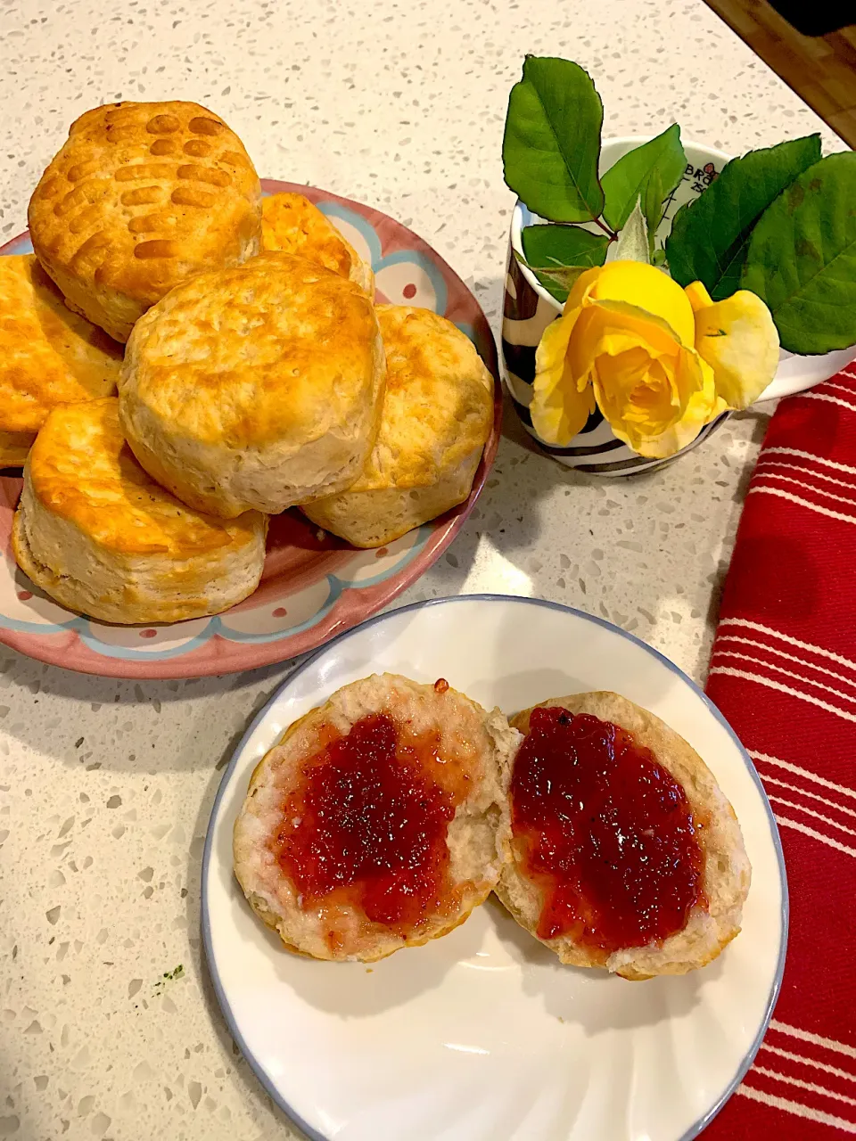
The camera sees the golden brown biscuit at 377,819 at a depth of 31.9 cm.
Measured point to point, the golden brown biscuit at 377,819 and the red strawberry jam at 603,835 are 6.6 cm apart.
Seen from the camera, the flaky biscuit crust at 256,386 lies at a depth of 29.3 cm.
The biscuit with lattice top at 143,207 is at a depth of 32.5 cm.
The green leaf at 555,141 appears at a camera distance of 29.4 cm.
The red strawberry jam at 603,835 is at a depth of 31.8 cm.
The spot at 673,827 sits 31.9 cm from the camera.
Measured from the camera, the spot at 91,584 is 32.0 cm away.
